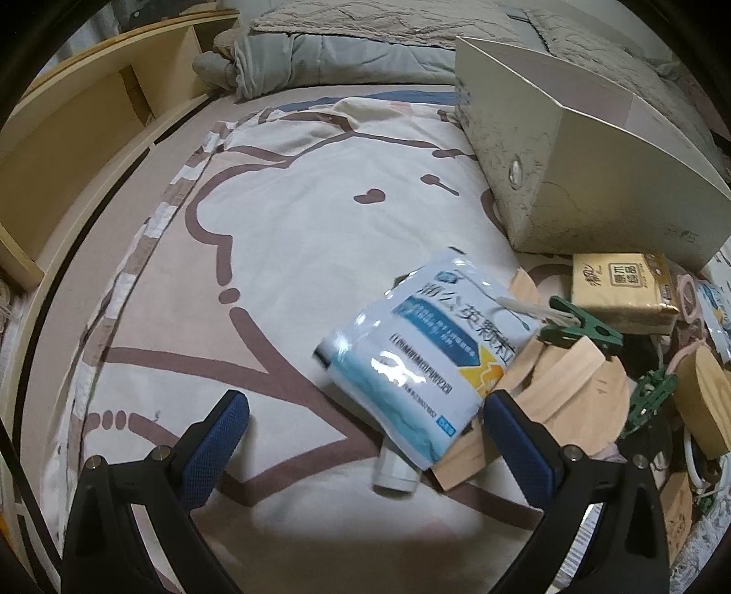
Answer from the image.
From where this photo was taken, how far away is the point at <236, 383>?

13.0 centimetres.

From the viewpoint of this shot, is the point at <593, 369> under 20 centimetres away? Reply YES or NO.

YES.

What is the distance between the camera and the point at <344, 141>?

27.3 centimetres.

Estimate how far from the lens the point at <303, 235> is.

18.9 centimetres.

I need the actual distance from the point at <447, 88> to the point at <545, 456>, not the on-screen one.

64.6 centimetres.

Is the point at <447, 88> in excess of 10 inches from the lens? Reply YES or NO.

YES.

